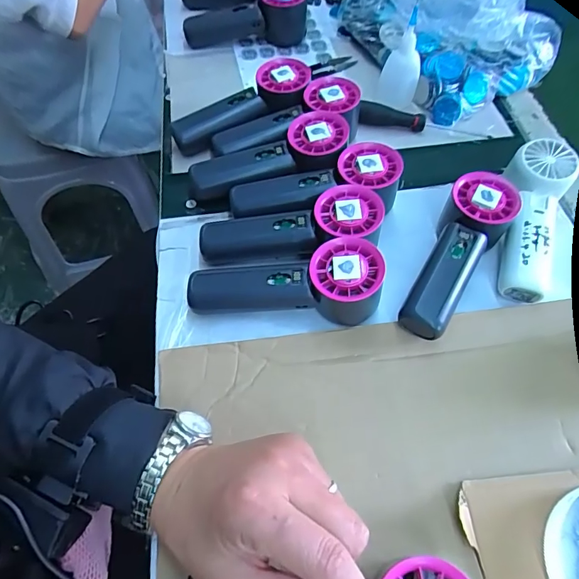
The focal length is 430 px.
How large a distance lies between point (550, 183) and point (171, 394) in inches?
14.60

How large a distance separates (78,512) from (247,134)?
35.4 centimetres

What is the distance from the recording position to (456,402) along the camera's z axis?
1.094ft

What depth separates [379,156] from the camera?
0.391 meters

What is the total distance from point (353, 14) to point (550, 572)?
0.628 metres

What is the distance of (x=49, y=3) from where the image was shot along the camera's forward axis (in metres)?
0.514

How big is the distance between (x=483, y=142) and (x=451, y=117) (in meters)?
0.045

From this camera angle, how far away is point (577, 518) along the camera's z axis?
284 mm

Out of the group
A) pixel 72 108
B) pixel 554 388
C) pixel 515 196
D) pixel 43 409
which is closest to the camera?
pixel 43 409

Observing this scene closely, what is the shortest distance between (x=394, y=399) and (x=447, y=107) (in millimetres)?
339

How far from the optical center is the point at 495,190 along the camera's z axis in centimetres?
37.3

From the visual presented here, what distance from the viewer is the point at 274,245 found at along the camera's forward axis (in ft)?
1.232

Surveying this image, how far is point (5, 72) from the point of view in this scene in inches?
26.99

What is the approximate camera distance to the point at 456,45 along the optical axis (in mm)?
506

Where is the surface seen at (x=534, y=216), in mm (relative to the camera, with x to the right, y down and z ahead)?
(215, -64, 381)

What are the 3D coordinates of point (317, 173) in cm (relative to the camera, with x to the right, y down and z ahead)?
(2.6, -10.8, 40.1)

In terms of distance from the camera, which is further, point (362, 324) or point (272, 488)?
point (362, 324)

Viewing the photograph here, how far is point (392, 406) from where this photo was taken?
327mm

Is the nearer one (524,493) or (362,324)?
(524,493)

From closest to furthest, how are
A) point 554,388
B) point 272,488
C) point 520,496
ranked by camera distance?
point 272,488
point 520,496
point 554,388

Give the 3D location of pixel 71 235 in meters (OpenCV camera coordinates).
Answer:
(-0.674, -0.166, 1.340)

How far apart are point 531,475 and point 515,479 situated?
0.013 metres

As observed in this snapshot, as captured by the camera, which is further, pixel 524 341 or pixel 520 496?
pixel 524 341
